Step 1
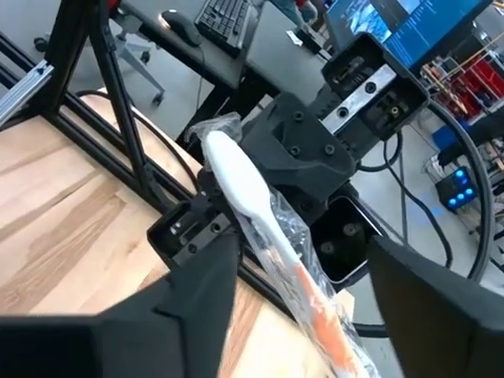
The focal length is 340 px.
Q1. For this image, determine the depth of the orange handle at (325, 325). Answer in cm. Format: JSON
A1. {"result_cm": 12.5}

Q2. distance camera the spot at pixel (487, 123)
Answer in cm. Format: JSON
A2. {"result_cm": 461.3}

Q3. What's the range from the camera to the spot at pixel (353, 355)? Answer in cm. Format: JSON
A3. {"result_cm": 13.0}

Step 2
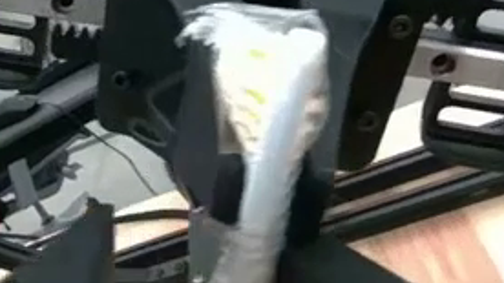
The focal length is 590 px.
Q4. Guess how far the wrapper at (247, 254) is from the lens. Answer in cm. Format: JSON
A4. {"result_cm": 9.4}

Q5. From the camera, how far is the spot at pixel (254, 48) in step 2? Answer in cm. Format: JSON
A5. {"result_cm": 10.0}

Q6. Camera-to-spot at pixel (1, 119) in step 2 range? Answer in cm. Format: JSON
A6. {"result_cm": 94.5}

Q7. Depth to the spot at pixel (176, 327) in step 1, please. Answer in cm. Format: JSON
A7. {"result_cm": 5.9}

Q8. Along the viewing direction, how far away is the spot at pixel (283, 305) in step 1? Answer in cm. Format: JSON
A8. {"result_cm": 67.9}

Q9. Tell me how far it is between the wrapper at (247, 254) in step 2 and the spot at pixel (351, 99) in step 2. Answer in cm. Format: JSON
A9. {"result_cm": 7.2}

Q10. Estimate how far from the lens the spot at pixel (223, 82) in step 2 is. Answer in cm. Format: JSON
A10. {"result_cm": 10.0}

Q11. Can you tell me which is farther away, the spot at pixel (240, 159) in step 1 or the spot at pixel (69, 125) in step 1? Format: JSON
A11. {"result": "spot at pixel (69, 125) in step 1"}

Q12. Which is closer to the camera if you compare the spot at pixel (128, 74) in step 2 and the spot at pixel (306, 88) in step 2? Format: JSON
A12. {"result": "spot at pixel (306, 88) in step 2"}

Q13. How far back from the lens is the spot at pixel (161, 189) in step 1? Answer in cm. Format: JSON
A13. {"result_cm": 64.5}

